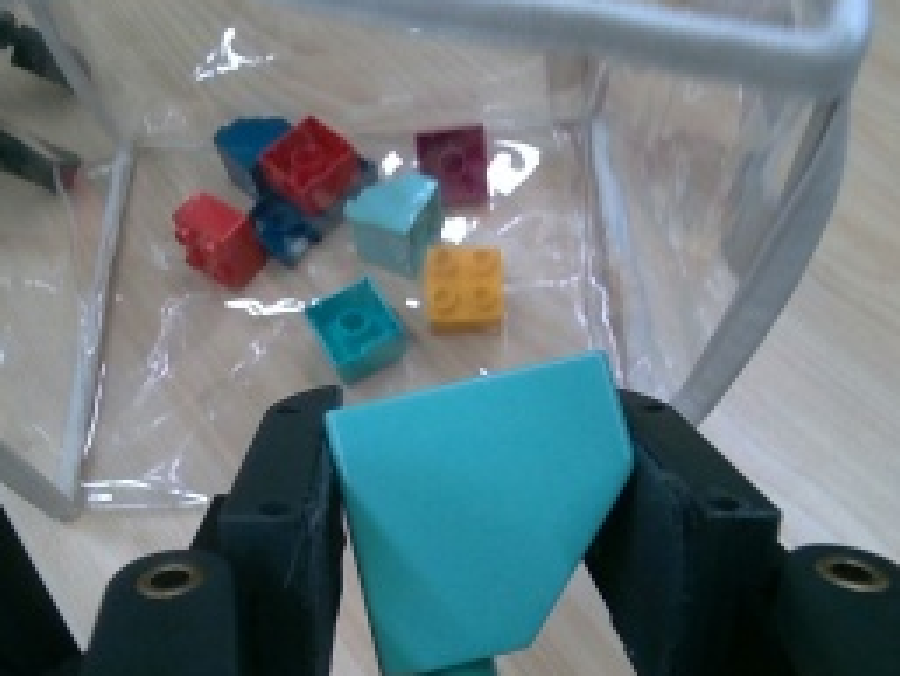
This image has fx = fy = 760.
How wide must the gripper open to fit around the teal block at column 485, row 464, in millimetres? Digits only.
28

